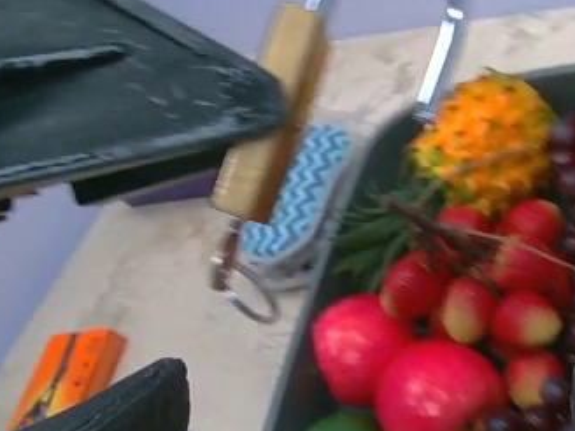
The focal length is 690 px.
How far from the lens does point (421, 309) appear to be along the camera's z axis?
0.42 m

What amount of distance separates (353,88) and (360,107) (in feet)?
0.12

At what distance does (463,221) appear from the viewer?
0.44 metres

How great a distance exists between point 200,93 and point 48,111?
31mm

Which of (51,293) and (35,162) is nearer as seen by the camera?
(35,162)

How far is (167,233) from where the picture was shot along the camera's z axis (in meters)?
0.81

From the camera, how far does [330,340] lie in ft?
1.48

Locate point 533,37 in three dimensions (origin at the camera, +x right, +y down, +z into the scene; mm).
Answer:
(228, -165, 632)

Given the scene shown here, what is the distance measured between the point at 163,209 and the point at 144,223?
0.03 m

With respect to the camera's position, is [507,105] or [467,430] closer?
[467,430]

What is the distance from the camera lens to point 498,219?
0.47 metres

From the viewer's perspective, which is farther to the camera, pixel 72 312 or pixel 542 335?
pixel 72 312

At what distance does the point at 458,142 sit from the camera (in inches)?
18.28

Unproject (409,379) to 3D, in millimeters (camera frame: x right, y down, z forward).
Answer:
(71, 96, 393)

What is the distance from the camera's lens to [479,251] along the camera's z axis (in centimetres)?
42.2

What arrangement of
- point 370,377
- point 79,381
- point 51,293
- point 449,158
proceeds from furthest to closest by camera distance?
1. point 51,293
2. point 79,381
3. point 449,158
4. point 370,377

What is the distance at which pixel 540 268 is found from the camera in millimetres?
401

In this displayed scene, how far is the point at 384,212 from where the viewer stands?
505mm

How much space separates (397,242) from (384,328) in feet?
0.24

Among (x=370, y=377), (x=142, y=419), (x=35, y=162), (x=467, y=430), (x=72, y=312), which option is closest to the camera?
(x=142, y=419)

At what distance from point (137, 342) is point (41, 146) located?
23.26 inches

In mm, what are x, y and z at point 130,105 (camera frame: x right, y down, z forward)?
(-32, -22, 151)

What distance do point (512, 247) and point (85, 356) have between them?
18.55 inches
